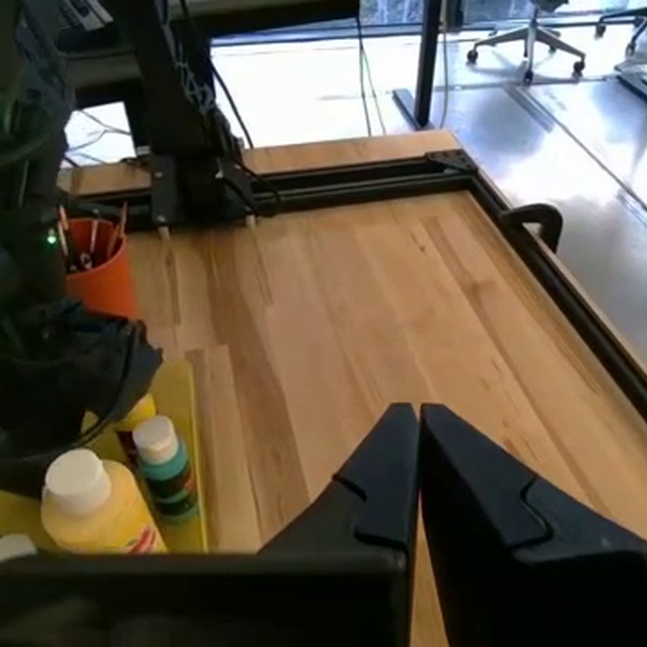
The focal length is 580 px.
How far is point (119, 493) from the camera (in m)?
0.316
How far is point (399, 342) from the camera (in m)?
0.606
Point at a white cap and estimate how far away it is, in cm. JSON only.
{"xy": [76, 475], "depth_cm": 29.7}
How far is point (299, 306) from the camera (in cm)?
63.9
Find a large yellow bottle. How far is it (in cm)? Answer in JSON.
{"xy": [96, 513], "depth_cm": 30.7}
